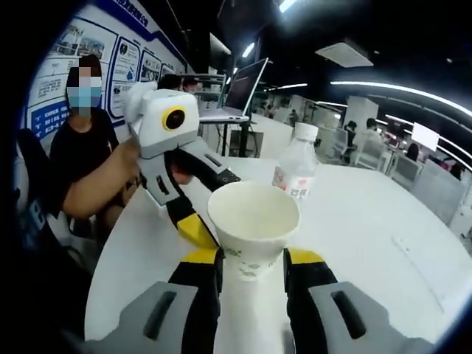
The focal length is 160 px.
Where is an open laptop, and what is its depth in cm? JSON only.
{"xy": [247, 81], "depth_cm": 53.5}
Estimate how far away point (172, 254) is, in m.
0.185
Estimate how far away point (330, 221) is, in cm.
29.7
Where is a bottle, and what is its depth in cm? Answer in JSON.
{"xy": [295, 173], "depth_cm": 20.1}
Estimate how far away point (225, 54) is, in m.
1.077
